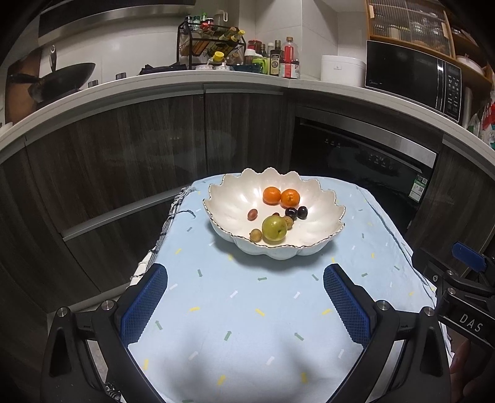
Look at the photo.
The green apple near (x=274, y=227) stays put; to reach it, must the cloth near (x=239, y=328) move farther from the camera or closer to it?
farther
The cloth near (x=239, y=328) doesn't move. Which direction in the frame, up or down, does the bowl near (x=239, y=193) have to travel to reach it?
down
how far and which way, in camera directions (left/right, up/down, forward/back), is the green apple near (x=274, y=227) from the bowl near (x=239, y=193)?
right by 65 mm; down by 71 mm; back by 125 mm
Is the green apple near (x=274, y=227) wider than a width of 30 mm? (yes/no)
yes
